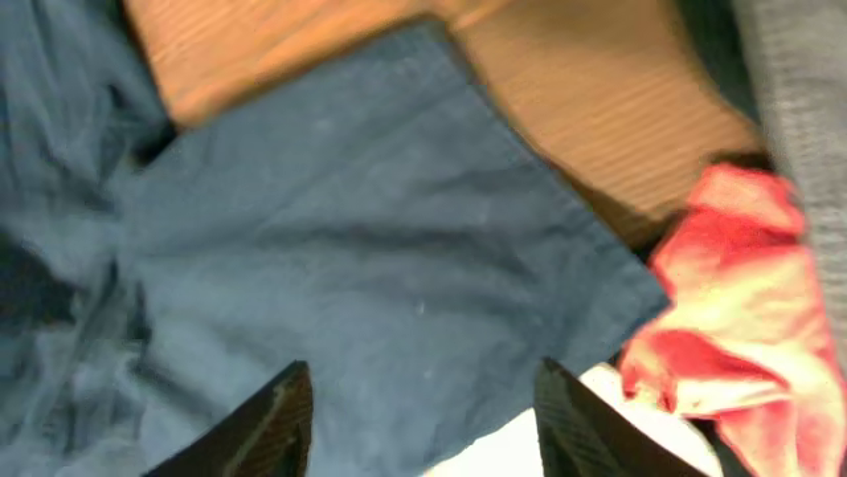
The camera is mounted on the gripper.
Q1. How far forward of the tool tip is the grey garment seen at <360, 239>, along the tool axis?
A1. 17.7 centimetres

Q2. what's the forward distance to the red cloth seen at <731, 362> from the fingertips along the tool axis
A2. 8.9 centimetres

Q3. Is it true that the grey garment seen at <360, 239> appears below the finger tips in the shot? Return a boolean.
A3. False

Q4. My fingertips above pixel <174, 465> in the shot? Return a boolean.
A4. True

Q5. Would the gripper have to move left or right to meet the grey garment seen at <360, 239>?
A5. Left

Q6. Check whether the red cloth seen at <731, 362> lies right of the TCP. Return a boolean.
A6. True

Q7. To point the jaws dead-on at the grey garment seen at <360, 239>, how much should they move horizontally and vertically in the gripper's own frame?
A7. 3.9 centimetres left, 4.4 centimetres down

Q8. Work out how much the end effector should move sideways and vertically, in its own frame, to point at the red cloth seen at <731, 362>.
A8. 14.8 centimetres right, 6.7 centimetres down

